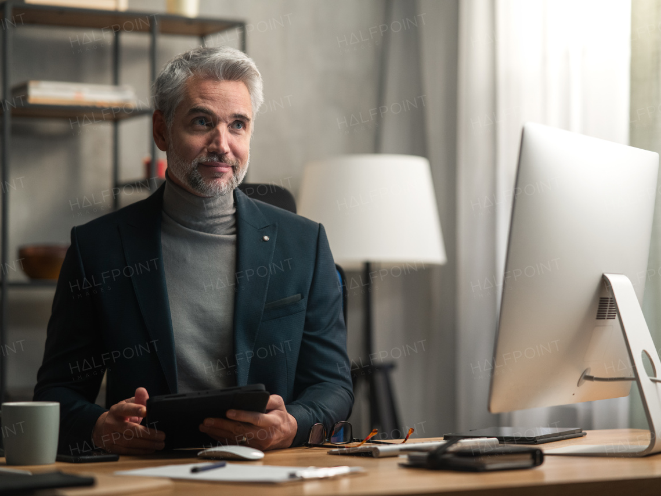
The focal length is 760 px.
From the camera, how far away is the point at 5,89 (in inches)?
108

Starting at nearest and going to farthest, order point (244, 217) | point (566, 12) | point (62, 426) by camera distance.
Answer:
point (62, 426), point (244, 217), point (566, 12)

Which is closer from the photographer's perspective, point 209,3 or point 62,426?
point 62,426

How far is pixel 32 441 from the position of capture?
3.60 feet

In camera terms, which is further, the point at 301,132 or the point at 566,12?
the point at 301,132

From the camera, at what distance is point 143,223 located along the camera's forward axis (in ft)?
5.44

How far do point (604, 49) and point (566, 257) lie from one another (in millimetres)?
1524

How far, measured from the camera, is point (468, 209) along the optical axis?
308 cm

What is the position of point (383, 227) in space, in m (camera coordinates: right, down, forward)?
(0.20, -0.08, 2.89)

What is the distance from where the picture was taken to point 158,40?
3313mm

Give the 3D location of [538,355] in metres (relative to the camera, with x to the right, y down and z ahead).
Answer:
(0.34, 0.17, 1.22)

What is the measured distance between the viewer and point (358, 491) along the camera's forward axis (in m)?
0.86

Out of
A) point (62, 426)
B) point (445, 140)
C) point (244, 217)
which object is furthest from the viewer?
point (445, 140)

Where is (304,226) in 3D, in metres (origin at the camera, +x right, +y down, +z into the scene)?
(-0.06, -0.05, 1.77)

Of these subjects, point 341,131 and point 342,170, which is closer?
point 342,170

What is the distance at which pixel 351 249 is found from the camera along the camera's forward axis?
2857 mm

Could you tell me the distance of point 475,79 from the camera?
3094mm

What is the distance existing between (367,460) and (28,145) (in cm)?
240

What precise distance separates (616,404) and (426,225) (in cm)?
97

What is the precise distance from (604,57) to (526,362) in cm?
161

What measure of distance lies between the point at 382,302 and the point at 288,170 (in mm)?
760

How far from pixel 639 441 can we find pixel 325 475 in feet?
2.38

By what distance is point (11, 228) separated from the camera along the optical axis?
3.00 m
